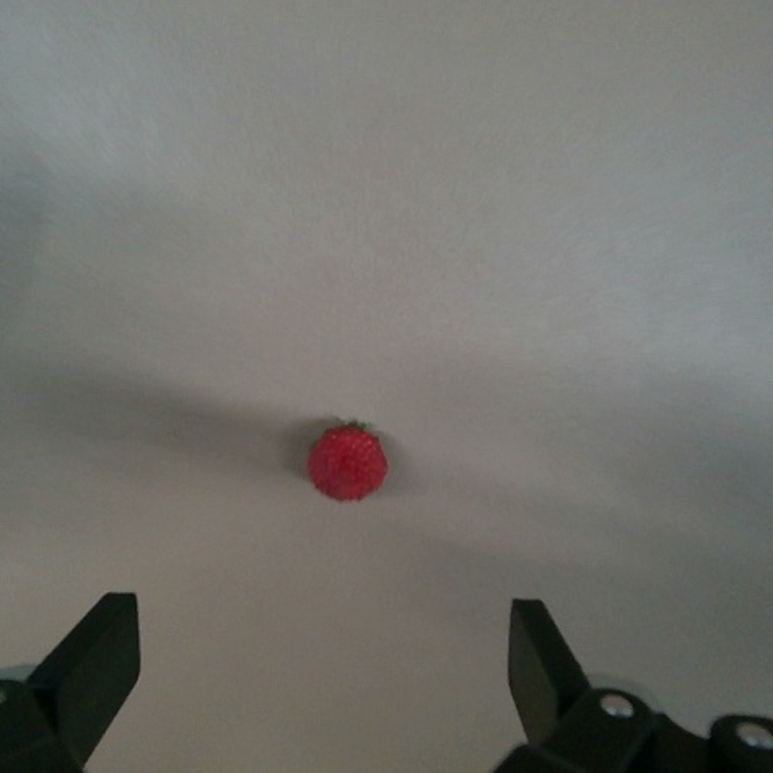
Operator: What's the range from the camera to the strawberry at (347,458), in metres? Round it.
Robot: About 0.25 metres.
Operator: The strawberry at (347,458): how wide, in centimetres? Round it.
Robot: About 3 centimetres.
